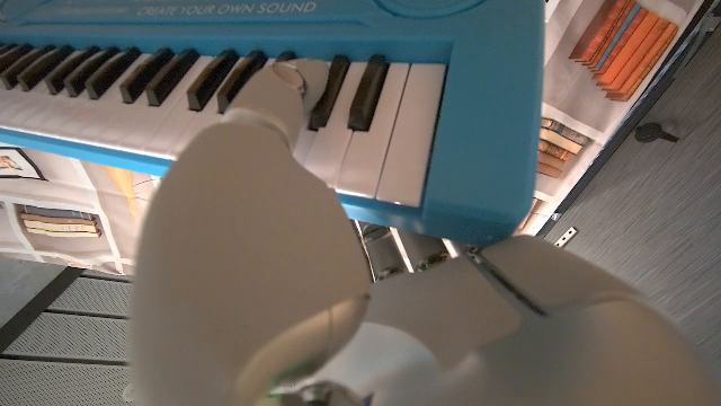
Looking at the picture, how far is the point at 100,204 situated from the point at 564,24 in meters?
1.045

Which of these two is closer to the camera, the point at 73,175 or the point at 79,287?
the point at 73,175

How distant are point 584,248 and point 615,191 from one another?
0.312 metres

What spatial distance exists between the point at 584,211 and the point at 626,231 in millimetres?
227

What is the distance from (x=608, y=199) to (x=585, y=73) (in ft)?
4.006

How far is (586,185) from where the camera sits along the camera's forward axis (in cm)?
144.1

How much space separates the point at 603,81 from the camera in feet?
1.635

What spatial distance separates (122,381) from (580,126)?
1.813 m

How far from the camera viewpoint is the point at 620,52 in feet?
1.552

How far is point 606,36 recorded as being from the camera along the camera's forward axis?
0.459 m

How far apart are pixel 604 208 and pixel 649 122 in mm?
410

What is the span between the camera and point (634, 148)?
1.250 meters

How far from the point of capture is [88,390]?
1049mm

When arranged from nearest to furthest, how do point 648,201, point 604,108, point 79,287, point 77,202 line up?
point 604,108 < point 77,202 < point 648,201 < point 79,287

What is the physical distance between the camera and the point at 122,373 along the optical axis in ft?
3.643

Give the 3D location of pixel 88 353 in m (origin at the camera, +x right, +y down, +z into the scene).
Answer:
(-1.201, 0.597, 1.131)

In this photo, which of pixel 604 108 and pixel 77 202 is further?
pixel 77 202

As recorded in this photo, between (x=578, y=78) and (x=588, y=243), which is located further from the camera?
(x=588, y=243)

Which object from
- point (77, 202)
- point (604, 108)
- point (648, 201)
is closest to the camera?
point (604, 108)

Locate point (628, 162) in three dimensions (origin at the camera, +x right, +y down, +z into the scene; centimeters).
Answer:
(137.8, -21.5, 126.6)

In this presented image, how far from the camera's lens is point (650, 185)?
3.806ft

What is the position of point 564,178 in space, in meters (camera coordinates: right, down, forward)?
(0.514, -0.069, 0.613)

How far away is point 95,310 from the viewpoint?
1257mm
